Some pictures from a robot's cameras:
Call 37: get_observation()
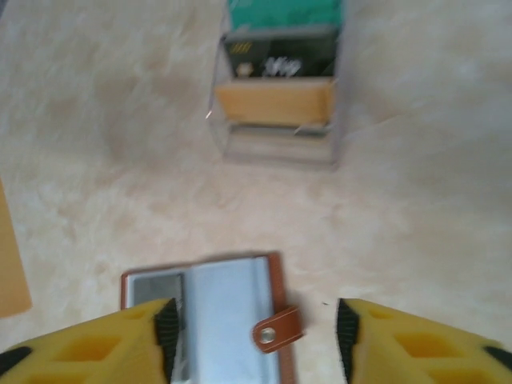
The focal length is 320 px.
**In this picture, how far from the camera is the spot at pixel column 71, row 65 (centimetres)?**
41.6 cm.

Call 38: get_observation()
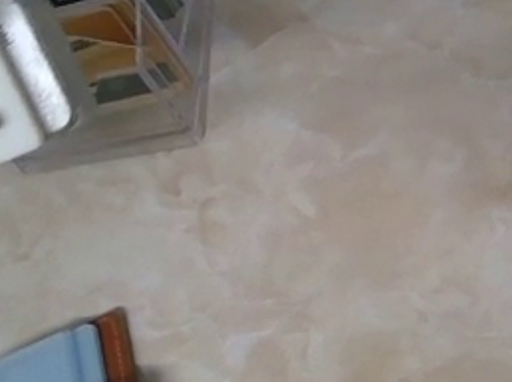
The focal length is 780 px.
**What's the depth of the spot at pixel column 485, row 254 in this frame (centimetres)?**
28.4 cm.

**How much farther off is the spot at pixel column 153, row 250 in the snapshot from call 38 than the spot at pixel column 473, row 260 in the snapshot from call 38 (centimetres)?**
7.5 cm.

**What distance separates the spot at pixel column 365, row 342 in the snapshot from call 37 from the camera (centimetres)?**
7.4 cm.

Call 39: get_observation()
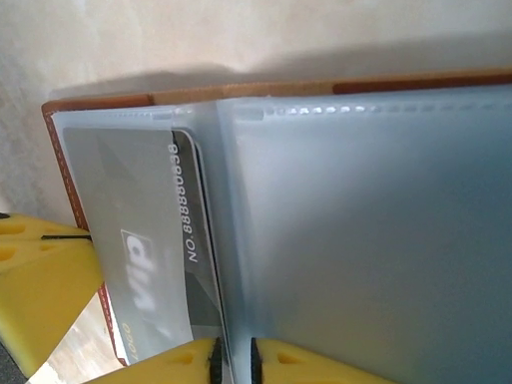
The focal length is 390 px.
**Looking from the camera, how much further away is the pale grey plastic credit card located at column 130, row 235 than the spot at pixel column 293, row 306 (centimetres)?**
2.9 cm.

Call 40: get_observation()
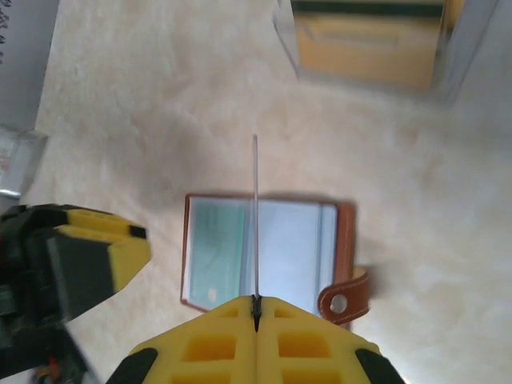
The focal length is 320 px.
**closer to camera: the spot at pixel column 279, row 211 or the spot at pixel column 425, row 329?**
The spot at pixel column 425, row 329.

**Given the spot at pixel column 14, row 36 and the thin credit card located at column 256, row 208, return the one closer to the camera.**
The thin credit card located at column 256, row 208.

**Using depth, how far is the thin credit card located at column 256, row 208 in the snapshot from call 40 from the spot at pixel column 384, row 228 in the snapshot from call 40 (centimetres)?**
8.9 cm.

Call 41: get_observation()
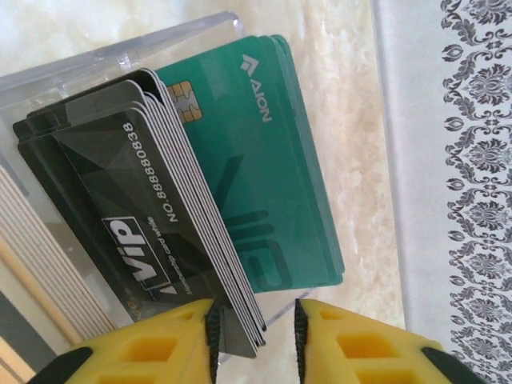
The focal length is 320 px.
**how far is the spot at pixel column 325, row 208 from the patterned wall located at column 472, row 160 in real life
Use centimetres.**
24.5 cm.

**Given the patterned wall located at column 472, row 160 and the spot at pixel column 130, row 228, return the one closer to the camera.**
The spot at pixel column 130, row 228.

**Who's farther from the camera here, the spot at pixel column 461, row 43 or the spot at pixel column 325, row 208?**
The spot at pixel column 461, row 43.

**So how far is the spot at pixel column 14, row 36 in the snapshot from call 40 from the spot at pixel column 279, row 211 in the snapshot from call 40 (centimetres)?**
60.6 cm.

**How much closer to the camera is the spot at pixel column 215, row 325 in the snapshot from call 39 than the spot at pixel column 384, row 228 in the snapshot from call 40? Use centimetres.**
9.9 cm.

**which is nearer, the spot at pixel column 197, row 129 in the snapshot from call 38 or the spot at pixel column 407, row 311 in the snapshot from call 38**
The spot at pixel column 407, row 311 in the snapshot from call 38.

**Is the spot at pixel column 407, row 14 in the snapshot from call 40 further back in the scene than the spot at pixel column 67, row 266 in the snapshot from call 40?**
No.

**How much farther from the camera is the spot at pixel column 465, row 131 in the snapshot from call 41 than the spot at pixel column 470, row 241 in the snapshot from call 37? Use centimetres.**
5.7 cm.

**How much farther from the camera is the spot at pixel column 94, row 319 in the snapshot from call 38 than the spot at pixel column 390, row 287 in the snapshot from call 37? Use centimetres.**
13.3 cm.

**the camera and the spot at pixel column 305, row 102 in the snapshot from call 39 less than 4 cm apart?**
No.

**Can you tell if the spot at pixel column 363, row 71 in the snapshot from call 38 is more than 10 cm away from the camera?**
Yes.

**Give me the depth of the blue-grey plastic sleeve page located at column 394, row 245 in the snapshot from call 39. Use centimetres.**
6.1 cm.

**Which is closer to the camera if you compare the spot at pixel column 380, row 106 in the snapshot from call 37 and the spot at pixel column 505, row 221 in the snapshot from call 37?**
The spot at pixel column 505, row 221 in the snapshot from call 37.

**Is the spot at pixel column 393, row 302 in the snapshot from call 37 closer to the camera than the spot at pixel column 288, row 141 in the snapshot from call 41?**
No.

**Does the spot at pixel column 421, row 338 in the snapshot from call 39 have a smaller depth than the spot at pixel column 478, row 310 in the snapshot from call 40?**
Yes.

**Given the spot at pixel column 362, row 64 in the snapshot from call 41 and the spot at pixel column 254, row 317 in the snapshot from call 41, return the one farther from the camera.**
The spot at pixel column 362, row 64 in the snapshot from call 41.

